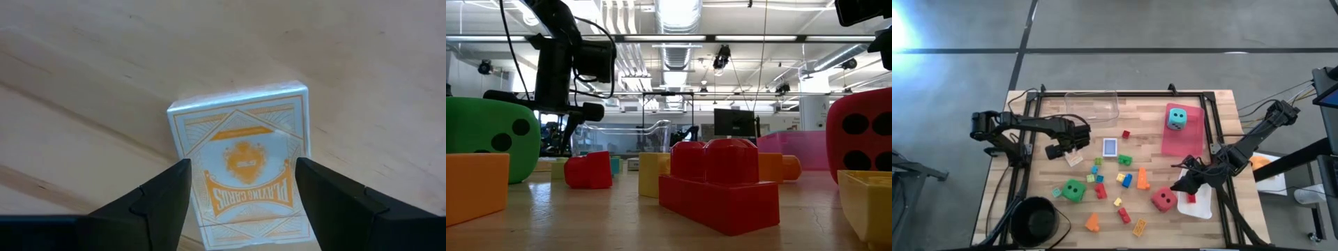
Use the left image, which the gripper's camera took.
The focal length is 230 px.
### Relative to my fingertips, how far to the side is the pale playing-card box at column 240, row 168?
Left: 0.002 m.

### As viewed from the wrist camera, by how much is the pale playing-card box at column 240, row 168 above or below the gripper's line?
Down: 0.004 m.

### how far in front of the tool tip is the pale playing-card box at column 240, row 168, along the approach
Approx. 0.005 m.

